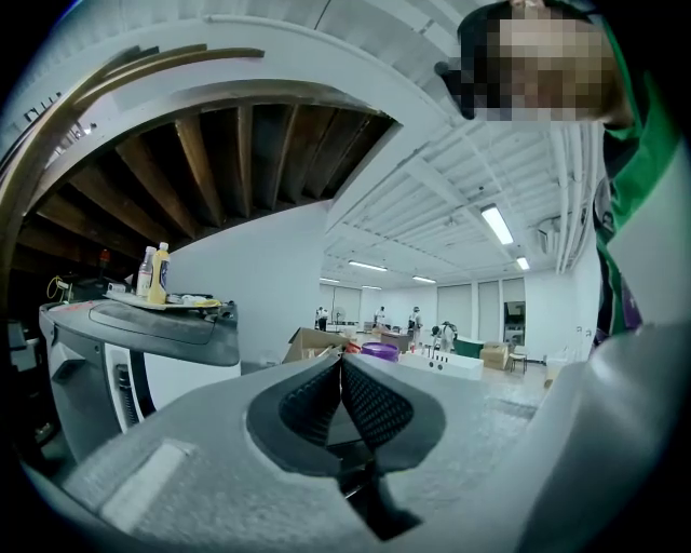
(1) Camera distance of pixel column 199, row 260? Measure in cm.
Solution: 125.5 centimetres
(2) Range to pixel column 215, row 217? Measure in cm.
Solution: 113.8 centimetres
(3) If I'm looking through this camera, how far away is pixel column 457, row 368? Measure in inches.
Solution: 86.5 inches
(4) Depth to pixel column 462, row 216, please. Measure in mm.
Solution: 1860 millimetres
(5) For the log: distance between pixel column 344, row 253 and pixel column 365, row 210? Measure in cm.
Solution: 187.3 centimetres
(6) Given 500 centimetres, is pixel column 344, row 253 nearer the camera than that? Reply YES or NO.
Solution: YES
